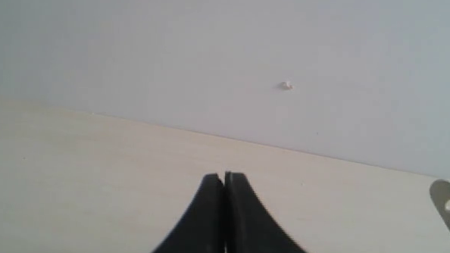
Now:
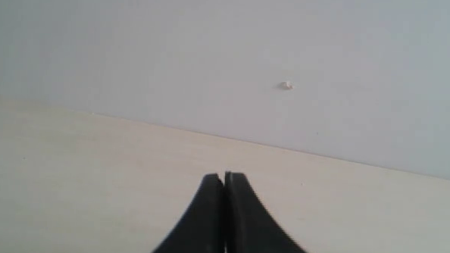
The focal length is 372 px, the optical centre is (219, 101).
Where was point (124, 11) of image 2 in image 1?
[124, 11]
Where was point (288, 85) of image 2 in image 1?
[288, 85]
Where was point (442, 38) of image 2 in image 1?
[442, 38]
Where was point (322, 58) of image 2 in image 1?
[322, 58]
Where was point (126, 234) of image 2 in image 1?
[127, 234]
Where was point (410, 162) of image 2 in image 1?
[410, 162]
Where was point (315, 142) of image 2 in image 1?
[315, 142]
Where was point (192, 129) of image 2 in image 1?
[191, 129]
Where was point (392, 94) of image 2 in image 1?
[392, 94]
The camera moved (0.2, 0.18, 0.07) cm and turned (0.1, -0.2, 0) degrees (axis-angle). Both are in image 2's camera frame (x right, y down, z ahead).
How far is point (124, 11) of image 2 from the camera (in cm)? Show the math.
Same point in image 1: (124, 11)
Lens distortion: small
With the camera's turn undone = (124, 11) rotated by (-0.1, 0.2, 0) degrees = (125, 12)
Shift in x = 125 - 124 = 1 px, too small to triangulate
Depth by eye ≈ 60.6 cm
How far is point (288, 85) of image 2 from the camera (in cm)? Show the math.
Same point in image 1: (288, 85)
Lens distortion: small
With the camera's turn undone = (288, 85) rotated by (-0.1, 0.2, 0) degrees = (289, 86)
Shift in x = 289 - 288 = 1 px, too small to triangulate
Depth by eye ≈ 65.0 cm
